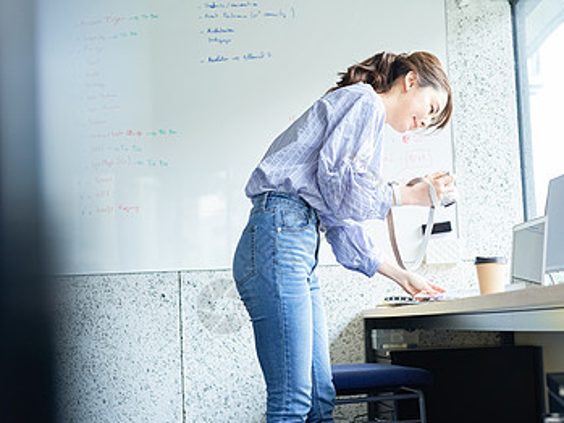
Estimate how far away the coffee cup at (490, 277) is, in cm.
206.0
